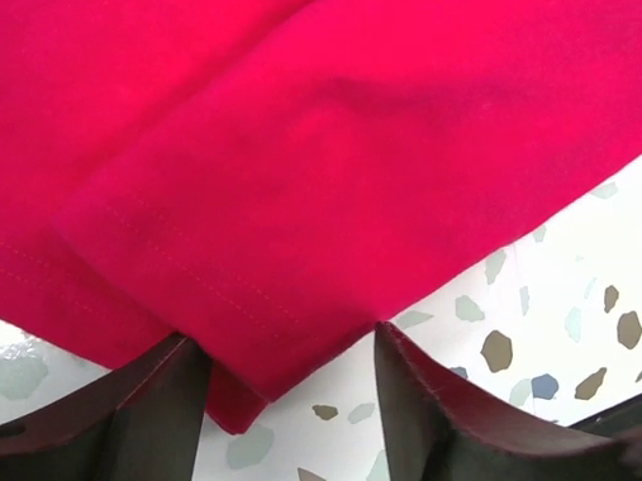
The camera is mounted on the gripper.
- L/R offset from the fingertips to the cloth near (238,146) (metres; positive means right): -0.014
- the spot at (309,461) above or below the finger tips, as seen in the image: below
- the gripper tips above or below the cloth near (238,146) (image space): below
